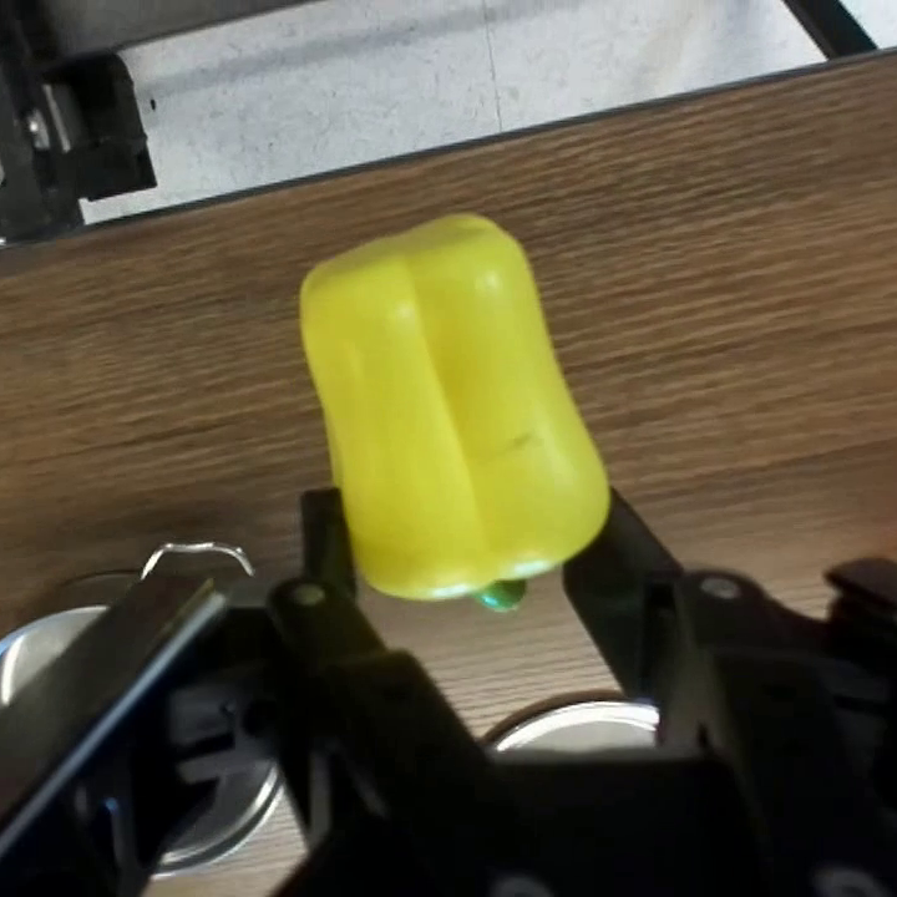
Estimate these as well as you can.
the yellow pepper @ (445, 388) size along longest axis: 6.6 centimetres
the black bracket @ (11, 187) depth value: 21.6 centimetres
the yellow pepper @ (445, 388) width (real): 4.1 centimetres
